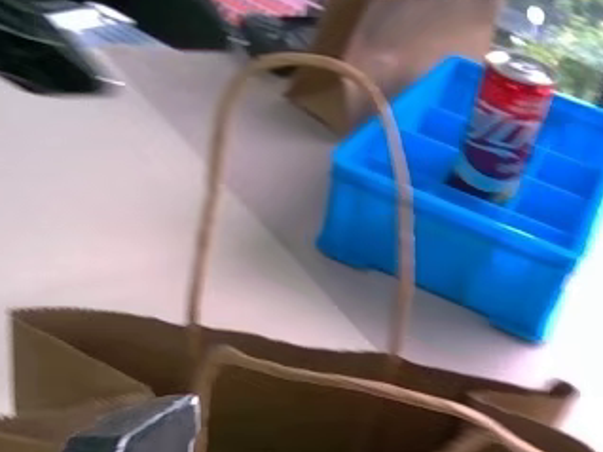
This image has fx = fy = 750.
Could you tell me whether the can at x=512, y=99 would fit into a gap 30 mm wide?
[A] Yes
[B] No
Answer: B
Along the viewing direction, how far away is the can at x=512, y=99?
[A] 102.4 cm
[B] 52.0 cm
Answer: B
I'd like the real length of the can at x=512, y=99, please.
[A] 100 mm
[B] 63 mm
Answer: A
